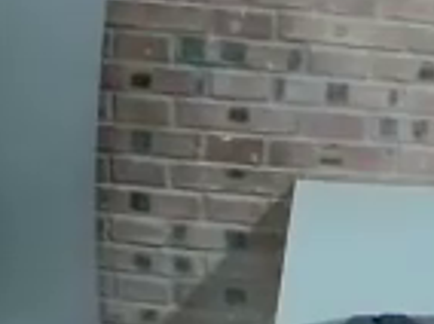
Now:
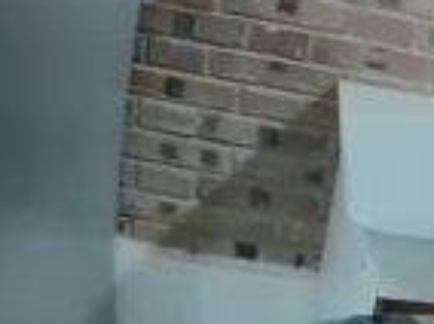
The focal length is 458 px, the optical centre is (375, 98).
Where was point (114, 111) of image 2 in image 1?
[85, 228]
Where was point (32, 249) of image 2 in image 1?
out of view
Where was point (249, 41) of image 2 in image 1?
[205, 151]
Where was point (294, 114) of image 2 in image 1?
[258, 216]
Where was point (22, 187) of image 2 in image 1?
out of view
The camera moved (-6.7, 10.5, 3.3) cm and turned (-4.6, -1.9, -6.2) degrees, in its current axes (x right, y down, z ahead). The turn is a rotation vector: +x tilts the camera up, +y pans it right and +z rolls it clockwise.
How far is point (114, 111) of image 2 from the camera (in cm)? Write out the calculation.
Match in image 1: (85, 228)
Lens distortion: too large to triangulate
Depth by eye ≈ 69.4 cm
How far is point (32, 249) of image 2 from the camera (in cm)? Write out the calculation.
Match in image 1: out of view, so can't triangulate
Depth by eye ≈ 46.7 cm
